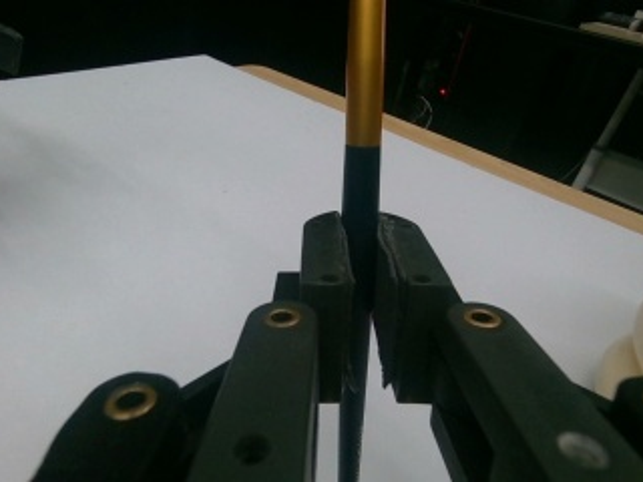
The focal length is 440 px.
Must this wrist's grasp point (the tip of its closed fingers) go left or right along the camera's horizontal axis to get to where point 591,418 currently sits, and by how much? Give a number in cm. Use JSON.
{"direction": "right", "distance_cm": 2.0}

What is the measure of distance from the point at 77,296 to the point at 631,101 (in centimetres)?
161.0

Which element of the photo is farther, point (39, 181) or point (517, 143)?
point (517, 143)

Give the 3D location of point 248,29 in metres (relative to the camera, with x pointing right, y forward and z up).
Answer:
(-0.237, 1.407, 0.686)

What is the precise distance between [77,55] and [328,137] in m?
1.057

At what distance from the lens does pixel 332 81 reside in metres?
1.523

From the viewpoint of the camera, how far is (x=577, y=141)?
154.2cm

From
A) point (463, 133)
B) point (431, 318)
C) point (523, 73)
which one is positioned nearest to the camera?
point (431, 318)

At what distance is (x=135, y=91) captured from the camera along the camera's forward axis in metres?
0.449

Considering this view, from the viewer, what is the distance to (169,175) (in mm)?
323

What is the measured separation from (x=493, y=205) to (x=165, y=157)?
10.42 inches

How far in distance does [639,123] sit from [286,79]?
1288 millimetres

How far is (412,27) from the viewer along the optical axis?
4.719ft

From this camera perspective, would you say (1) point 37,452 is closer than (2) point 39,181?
Yes

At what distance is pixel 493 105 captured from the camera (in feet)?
5.534

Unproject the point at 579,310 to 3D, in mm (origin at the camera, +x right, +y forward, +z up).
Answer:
(153, 258, -41)

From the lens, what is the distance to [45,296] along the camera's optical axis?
21.4 centimetres

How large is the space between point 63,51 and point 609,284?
51.11 inches

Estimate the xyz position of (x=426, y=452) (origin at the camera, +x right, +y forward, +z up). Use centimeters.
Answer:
(4.2, 17.3, -8.4)

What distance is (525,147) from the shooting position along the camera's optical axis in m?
1.625

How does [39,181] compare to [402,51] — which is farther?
[402,51]

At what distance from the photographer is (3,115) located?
14.40 inches

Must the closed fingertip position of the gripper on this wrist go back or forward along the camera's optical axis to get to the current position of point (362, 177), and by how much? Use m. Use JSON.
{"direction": "back", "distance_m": 0.031}

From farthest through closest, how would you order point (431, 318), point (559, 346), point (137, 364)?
1. point (559, 346)
2. point (137, 364)
3. point (431, 318)

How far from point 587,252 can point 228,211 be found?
0.256 m

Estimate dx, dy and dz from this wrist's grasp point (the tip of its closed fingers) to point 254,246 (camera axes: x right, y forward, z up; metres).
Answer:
(-0.050, 0.157, 0.003)

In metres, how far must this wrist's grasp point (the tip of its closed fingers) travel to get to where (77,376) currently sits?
0.140
